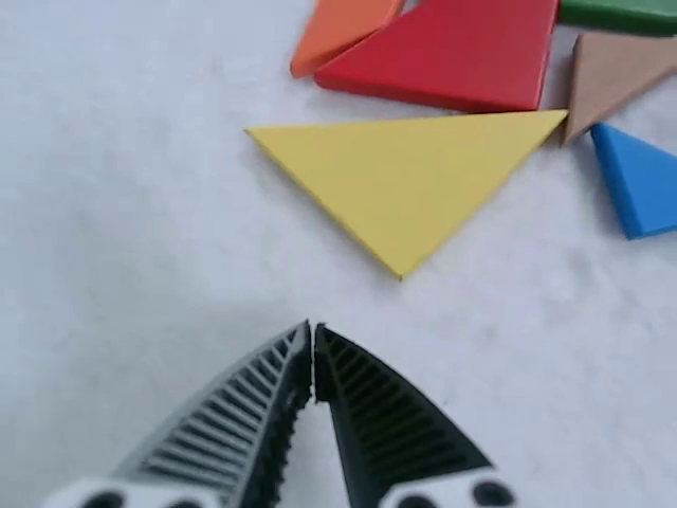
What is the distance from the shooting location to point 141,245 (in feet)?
0.500

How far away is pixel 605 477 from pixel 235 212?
0.408ft

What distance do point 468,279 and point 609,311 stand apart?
0.120 ft

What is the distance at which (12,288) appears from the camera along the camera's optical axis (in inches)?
6.26

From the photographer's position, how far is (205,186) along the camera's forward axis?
15.1 cm

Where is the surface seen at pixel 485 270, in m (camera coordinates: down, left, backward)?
(0.004, -0.041, -0.133)

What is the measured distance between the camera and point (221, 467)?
0.082 m

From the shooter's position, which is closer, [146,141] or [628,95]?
[628,95]

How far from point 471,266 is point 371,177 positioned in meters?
0.037

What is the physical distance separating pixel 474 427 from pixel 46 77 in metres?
0.181

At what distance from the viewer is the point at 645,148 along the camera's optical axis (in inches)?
4.77

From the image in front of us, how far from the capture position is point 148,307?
0.488ft

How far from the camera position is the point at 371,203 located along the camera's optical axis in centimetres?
13.4

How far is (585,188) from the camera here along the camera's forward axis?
0.131m

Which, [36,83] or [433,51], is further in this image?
[36,83]

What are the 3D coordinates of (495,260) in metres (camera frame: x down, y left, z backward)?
(0.002, -0.043, -0.132)

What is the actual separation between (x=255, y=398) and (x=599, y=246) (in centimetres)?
9.7

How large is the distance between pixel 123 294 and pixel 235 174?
2.04 inches

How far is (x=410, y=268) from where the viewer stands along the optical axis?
129 mm

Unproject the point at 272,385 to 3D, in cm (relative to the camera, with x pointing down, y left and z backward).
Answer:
(2.8, 1.4, -10.2)

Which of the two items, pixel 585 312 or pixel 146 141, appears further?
pixel 146 141
